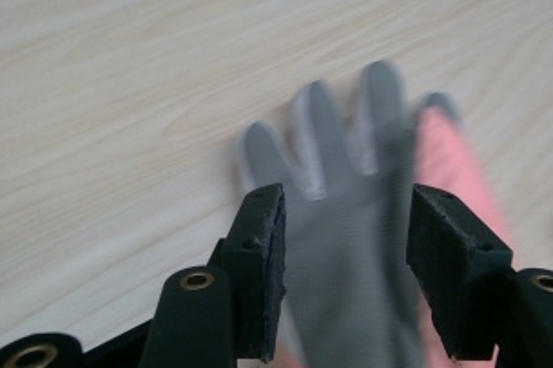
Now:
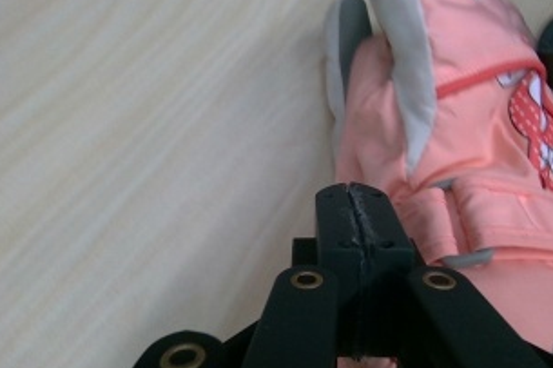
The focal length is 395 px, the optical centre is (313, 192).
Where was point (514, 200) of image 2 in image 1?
out of view
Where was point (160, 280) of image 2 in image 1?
out of view
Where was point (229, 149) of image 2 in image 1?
hidden
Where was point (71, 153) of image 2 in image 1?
[307, 255]
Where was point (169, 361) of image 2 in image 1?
on the gripper
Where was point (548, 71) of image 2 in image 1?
moved
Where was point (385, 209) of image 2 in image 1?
moved
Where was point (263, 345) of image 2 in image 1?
on the gripper
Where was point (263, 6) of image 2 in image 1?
[517, 161]
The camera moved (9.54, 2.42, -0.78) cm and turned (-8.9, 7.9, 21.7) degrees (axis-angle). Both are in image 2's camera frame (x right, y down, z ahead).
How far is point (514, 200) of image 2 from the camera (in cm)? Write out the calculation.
In image 1: out of view, so can't triangulate
Depth by eye: about 9.5 cm
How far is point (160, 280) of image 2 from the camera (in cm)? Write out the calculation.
In image 1: out of view, so can't triangulate
Depth by eye: about 17.2 cm
